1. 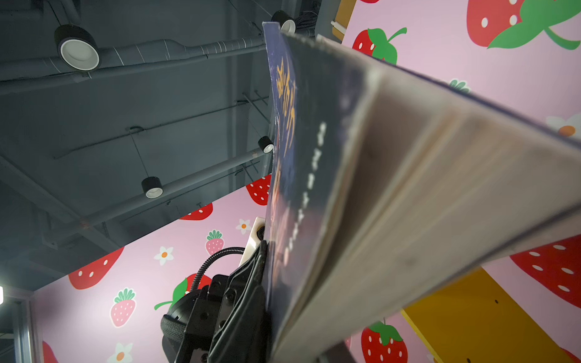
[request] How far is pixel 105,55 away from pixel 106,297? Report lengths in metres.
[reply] 1.408 m
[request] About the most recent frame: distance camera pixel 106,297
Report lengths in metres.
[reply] 0.653 m
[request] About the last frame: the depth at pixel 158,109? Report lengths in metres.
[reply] 2.486 m
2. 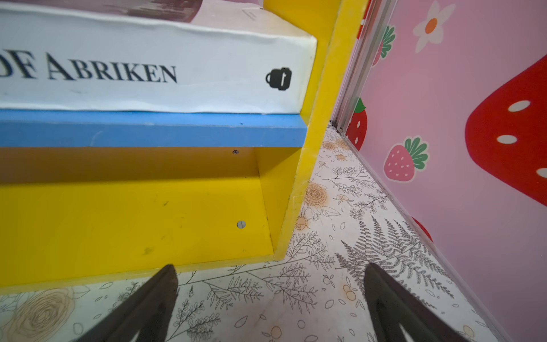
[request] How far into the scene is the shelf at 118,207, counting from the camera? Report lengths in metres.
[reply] 0.207 m
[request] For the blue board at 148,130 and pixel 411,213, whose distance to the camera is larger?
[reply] Pixel 411,213
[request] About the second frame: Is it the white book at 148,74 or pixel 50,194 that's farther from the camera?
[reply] Pixel 50,194
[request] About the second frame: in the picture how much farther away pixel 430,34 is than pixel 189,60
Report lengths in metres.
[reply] 0.205 m
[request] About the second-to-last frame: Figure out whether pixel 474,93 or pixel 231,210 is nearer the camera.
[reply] Pixel 474,93
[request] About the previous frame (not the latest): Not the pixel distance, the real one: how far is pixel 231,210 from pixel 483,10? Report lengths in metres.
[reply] 0.891 m
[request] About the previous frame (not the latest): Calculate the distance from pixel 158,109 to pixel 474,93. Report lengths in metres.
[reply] 2.900 m
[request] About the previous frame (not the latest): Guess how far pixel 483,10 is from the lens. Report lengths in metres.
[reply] 0.404 m
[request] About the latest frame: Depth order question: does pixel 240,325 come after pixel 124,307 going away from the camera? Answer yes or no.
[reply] Yes
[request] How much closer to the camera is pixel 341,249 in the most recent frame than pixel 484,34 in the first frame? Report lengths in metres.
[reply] 0.197 m
